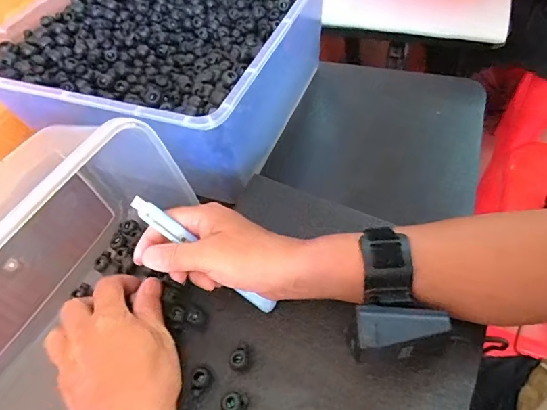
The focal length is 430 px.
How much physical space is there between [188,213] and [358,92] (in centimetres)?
28.6

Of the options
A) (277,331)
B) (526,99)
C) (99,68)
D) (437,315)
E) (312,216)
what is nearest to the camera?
(437,315)

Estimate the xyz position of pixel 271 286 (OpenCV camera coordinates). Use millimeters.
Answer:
(-1, 60, 325)

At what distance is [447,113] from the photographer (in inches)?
18.98

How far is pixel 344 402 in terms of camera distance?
32.4 cm

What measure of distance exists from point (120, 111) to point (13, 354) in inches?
8.57

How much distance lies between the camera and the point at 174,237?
35.7cm

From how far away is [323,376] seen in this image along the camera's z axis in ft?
1.106

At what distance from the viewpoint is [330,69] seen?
1.823 feet

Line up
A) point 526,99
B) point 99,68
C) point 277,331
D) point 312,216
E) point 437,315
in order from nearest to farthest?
point 437,315, point 277,331, point 312,216, point 99,68, point 526,99

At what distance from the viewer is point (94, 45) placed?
1.545ft

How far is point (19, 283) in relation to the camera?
1.227ft

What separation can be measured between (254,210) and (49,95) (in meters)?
0.208

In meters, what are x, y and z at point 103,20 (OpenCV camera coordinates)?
(-0.195, -0.214, 0.497)

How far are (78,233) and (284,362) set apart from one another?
22.3 cm

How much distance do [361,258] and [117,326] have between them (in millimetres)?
180

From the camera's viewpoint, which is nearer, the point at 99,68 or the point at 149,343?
the point at 149,343

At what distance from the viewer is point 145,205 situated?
35.2 centimetres

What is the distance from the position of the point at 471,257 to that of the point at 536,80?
2.456 ft

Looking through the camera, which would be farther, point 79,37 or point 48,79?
point 79,37

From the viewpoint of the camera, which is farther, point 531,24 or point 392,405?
point 531,24

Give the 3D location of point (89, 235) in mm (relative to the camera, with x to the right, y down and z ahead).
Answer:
(-171, 28, 422)

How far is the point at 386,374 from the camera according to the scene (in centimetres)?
32.9
